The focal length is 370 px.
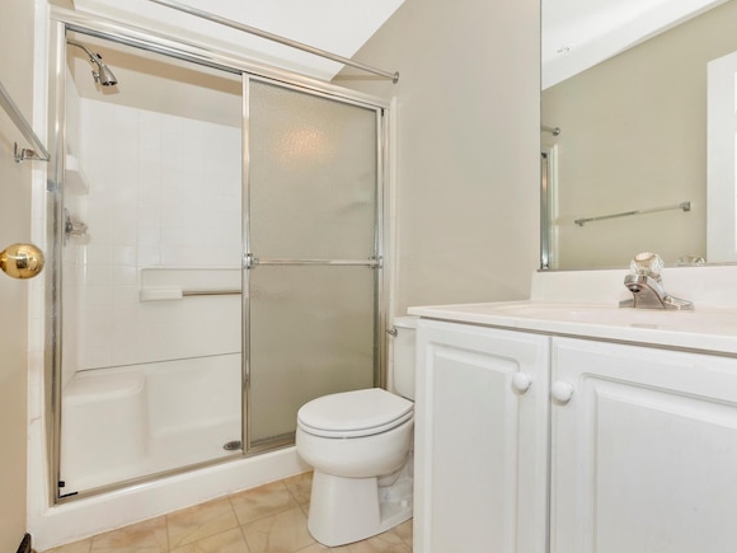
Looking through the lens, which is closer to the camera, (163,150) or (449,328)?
(449,328)

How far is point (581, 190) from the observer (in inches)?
49.2

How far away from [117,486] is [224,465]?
39 centimetres

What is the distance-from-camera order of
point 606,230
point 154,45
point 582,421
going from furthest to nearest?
point 154,45, point 606,230, point 582,421

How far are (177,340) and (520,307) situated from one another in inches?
85.9

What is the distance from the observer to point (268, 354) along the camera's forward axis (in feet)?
5.78

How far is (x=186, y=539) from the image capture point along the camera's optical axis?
53.3 inches

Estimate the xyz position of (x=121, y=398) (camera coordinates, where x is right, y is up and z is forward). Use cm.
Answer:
(-116, -58, 175)

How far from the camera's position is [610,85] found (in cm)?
118

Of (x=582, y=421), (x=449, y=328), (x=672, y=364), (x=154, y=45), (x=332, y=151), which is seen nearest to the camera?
(x=672, y=364)

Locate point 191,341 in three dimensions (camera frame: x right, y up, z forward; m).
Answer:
(-1.18, -0.43, 2.47)

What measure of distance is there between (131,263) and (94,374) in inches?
27.1

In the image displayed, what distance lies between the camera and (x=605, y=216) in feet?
3.88

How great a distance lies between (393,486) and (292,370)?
27.2 inches

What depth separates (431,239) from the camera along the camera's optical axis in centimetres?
178

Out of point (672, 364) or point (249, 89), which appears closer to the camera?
point (672, 364)

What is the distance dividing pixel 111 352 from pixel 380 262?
1.73 metres

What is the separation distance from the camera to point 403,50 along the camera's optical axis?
1.96 m

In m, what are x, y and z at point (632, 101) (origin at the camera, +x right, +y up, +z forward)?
(0.80, 0.53, 1.12)

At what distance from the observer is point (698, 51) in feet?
3.24

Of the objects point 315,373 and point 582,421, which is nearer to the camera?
point 582,421

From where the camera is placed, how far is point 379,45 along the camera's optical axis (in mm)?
2138

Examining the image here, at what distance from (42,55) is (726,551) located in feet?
7.17
